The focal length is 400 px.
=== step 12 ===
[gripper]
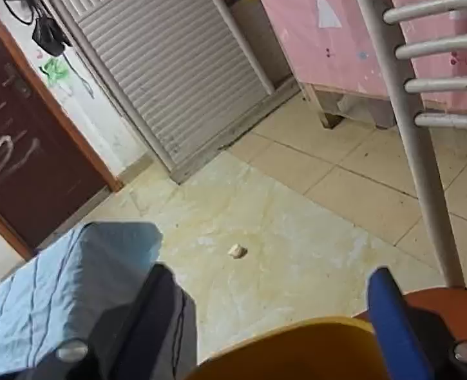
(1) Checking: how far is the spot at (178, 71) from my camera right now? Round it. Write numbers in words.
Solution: Seven feet
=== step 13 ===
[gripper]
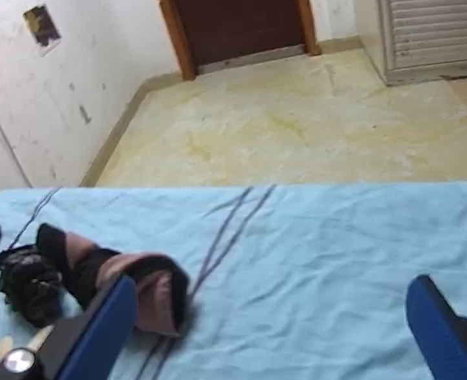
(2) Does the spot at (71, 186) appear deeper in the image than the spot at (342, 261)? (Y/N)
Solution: Y
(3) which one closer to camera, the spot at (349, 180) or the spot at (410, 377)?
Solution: The spot at (410, 377)
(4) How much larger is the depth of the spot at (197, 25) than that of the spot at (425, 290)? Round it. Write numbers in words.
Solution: Seven feet
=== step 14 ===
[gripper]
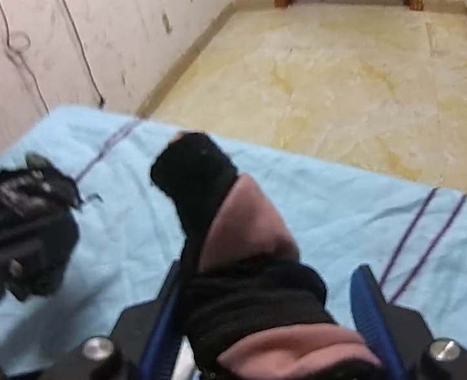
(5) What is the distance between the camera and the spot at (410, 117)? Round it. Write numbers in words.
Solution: Four feet
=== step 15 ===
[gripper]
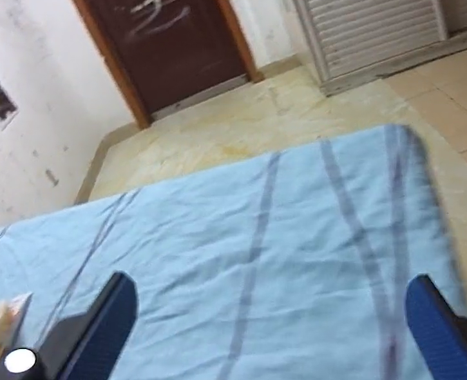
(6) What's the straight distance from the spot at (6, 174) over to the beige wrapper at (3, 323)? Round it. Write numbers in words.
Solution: Five feet
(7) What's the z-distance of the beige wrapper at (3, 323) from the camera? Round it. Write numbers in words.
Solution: One foot
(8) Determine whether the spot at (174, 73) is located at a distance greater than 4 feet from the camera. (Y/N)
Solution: Y
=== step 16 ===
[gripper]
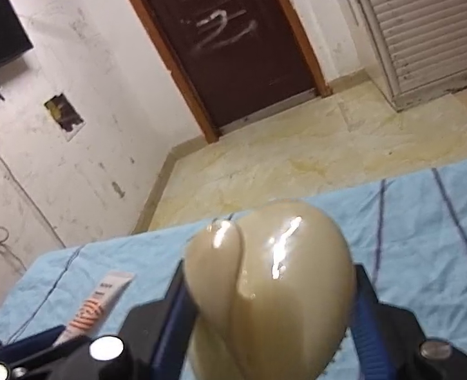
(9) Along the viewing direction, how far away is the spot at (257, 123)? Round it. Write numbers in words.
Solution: Nine feet
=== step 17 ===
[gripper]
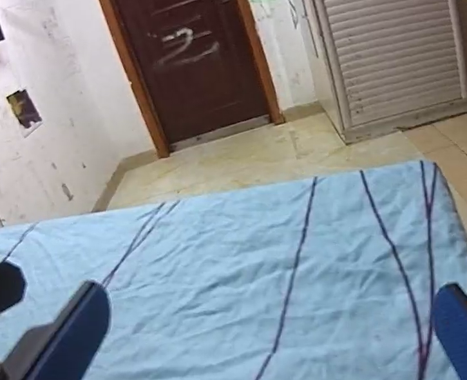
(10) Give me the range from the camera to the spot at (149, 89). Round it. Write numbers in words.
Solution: Nine feet
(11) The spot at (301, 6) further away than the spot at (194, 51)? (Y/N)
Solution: N
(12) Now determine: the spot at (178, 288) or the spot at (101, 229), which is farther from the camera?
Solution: The spot at (101, 229)
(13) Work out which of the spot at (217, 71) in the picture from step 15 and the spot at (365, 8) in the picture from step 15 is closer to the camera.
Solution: The spot at (365, 8) in the picture from step 15
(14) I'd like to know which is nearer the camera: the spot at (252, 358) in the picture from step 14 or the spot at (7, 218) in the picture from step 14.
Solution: The spot at (252, 358) in the picture from step 14
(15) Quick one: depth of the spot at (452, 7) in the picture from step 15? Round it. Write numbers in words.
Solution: Six feet
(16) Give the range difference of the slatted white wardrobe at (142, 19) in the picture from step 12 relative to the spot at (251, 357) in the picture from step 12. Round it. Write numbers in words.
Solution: Five feet
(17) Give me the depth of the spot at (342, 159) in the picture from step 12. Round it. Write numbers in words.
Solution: Five feet
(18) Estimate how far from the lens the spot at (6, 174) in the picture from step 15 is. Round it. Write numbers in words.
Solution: Five feet
